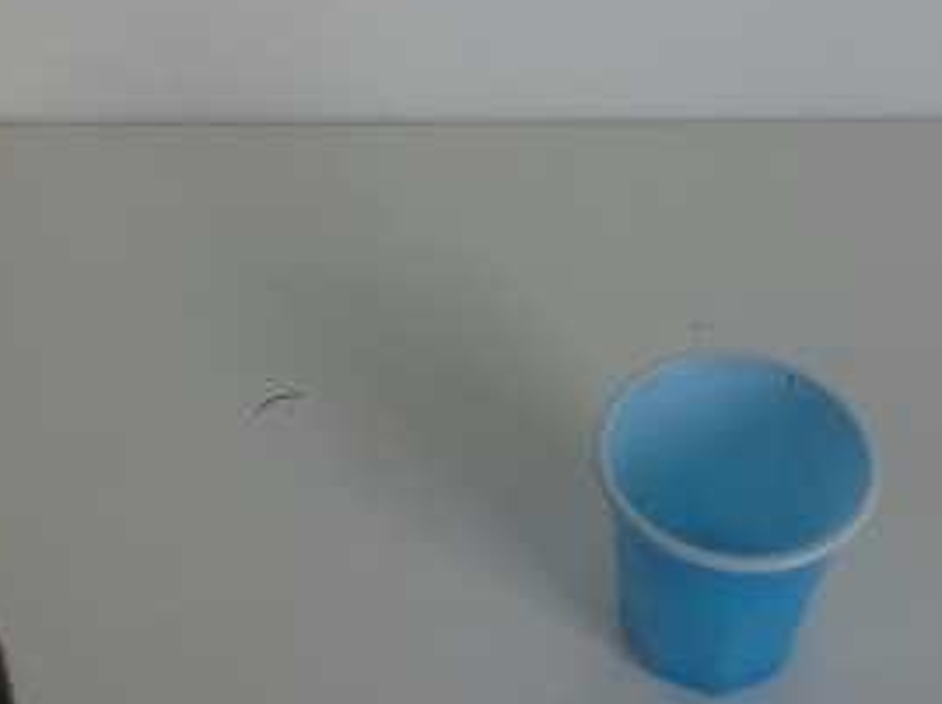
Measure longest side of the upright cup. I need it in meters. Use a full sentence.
The overall length of the upright cup works out to 0.090 m.
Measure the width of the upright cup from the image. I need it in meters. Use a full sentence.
The span of the upright cup from edge to edge is 0.064 m.
